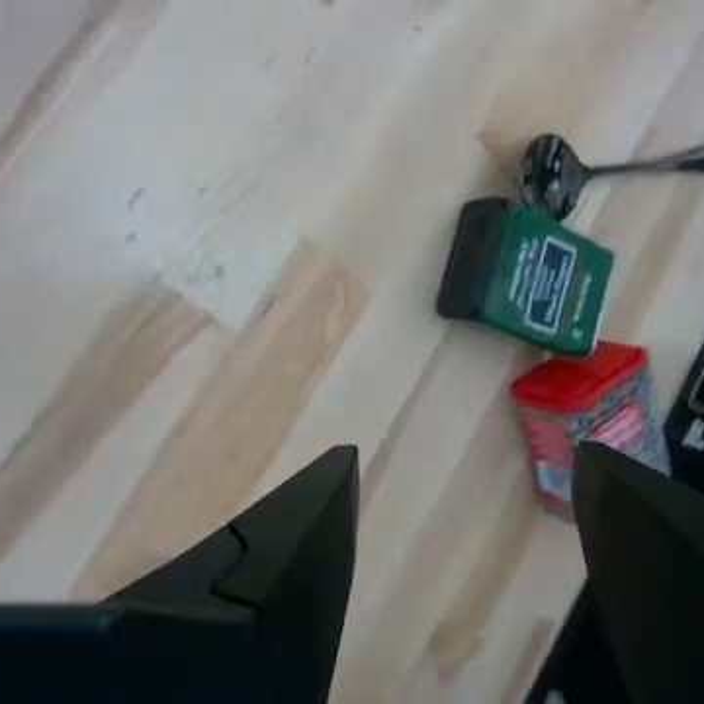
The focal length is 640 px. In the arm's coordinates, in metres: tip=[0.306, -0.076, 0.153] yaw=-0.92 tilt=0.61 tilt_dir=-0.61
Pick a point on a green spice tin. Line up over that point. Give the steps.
Green spice tin: at (534, 272)
Where the gripper would land: (203, 346)
Offset right in the picture ≈ 0.147 m
Offset up in the picture ≈ 0.026 m
Picture right, in the arm's axes = (cos(yaw), sin(yaw)) = (cos(-0.92), sin(-0.92)) = (0.606, -0.796)
Picture up, in the arm's axes = (-sin(yaw), cos(yaw)) = (0.796, 0.606)
Move = offset right * picture right + offset up * picture up = 0.147 * (0.606, -0.796) + 0.026 * (0.796, 0.606) = (0.110, -0.101) m
Goal = tip + move = (0.306, -0.076) + (0.110, -0.101) = (0.416, -0.177) m
Distance to move = sqrt(0.110^2 + (-0.101)^2) = 0.149 m
Lined up to begin with (within 0.02 m)? 0.149 >= 0.02, so no
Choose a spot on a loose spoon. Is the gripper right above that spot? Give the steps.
Loose spoon: at (603, 167)
Where the gripper would land: (203, 346)
Offset right in the picture ≈ 0.223 m
Offset up in the picture ≈ 0.082 m
Picture right, in the arm's axes = (cos(yaw), sin(yaw)) = (cos(-0.92), sin(-0.92)) = (0.606, -0.796)
Picture up, in the arm's axes = (-sin(yaw), cos(yaw)) = (0.796, 0.606)
Move = offset right * picture right + offset up * picture up = 0.223 * (0.606, -0.796) + 0.082 * (0.796, 0.606) = (0.200, -0.128) m
Goal = tip + move = (0.306, -0.076) + (0.200, -0.128) = (0.506, -0.204) m
Distance to move = sqrt(0.200^2 + (-0.128)^2) = 0.237 m
Lined up (within 0.02 m)? 0.237 >= 0.02, so no
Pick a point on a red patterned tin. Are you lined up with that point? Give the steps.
Red patterned tin: at (593, 409)
Where the gripper would land: (203, 346)
Offset right in the picture ≈ 0.173 m
Offset up in the picture ≈ -0.041 m
Picture right, in the arm's axes = (cos(yaw), sin(yaw)) = (cos(-0.92), sin(-0.92)) = (0.606, -0.796)
Picture up, in the arm's axes = (-sin(yaw), cos(yaw)) = (0.796, 0.606)
Move = offset right * picture right + offset up * picture up = 0.173 * (0.606, -0.796) + (-0.041) * (0.796, 0.606) = (0.072, -0.163) m
Goal = tip + move = (0.306, -0.076) + (0.072, -0.163) = (0.378, -0.239) m
Distance to move = sqrt(0.072^2 + (-0.163)^2) = 0.178 m
Lined up (within 0.02 m)? 0.178 >= 0.02, so no
